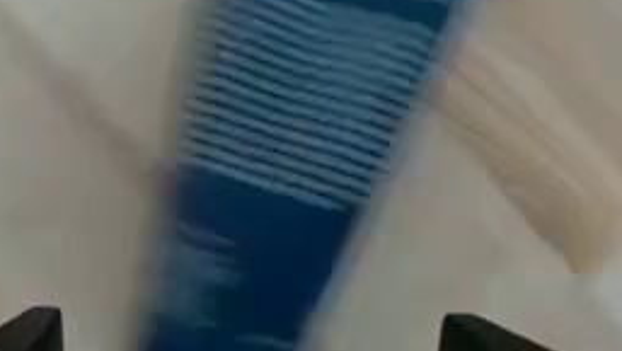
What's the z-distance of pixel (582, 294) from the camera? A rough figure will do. 16 cm.
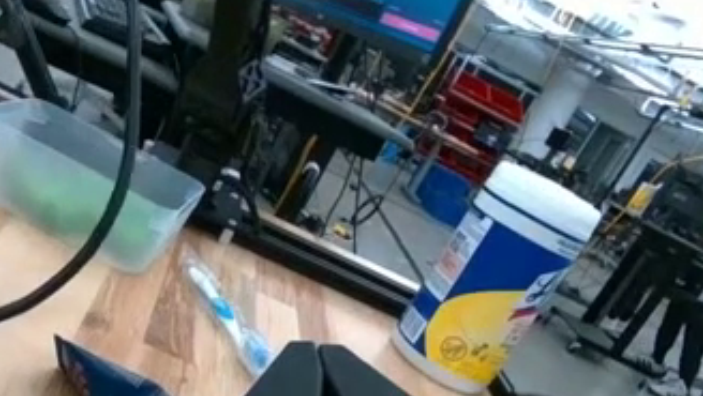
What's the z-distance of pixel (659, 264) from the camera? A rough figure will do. 481 cm.
